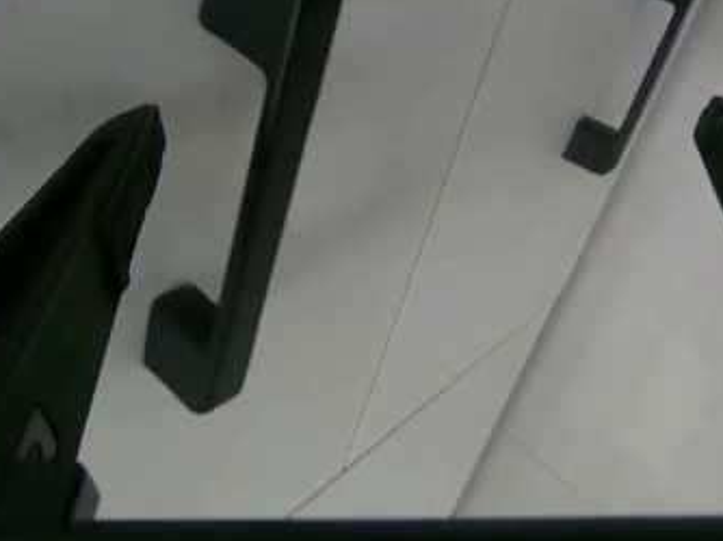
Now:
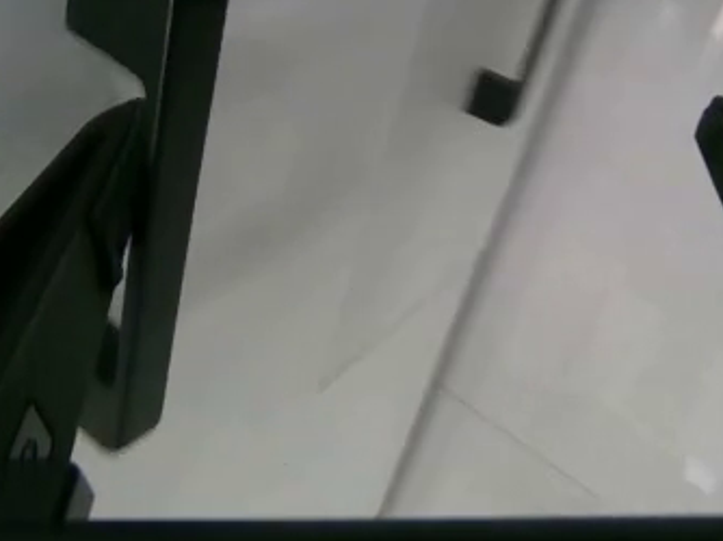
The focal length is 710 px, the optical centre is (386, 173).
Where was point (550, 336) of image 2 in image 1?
[609, 381]
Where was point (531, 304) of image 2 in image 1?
[590, 347]
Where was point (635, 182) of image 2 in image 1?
[701, 229]
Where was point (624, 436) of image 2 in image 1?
[684, 487]
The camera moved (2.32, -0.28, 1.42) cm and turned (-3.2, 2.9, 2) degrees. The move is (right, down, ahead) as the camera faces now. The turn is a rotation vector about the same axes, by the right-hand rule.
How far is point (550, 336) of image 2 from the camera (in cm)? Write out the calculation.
In image 1: (609, 381)
Lens distortion: small
With the camera's turn undone = (609, 381) rotated by (3.2, -2.9, -2) degrees = (573, 329)
Disparity in x = 573 - 550 = 23 px
Pixels from centre = 573 - 386 = 187 px
Depth = (focal length × move right - pixels from centre × move ahead) / disparity = (710 × 2.32 - 187 × 1.42) / 23 = (1647.2 - 265.54) / 23 = 1381.66 / 23 = 60.1 cm
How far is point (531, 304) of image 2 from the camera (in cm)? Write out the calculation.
In image 1: (590, 347)
Lens distortion: small
With the camera's turn undone = (590, 347) rotated by (3.2, -2.9, -2) degrees = (555, 297)
Disparity in x = 555 - 531 = 24 px
Pixels from centre = 555 - 386 = 169 px
Depth = (focal length × move right - pixels from centre × move ahead) / disparity = (710 × 2.32 - 169 × 1.42) / 24 = (1647.2 - 239.98) / 24 = 1407.22 / 24 = 58.6 cm
